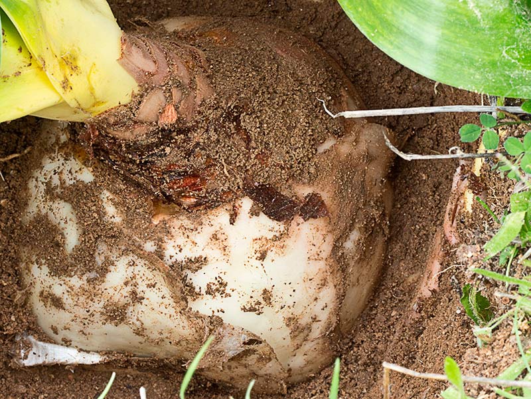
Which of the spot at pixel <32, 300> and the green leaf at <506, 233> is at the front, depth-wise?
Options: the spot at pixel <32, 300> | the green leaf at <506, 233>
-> the green leaf at <506, 233>
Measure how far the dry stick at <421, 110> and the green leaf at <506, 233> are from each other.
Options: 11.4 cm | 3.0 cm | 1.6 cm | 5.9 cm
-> 5.9 cm
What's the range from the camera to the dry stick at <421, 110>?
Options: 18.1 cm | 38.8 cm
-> 38.8 cm
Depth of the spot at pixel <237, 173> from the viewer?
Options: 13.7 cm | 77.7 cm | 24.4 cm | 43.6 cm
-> 43.6 cm
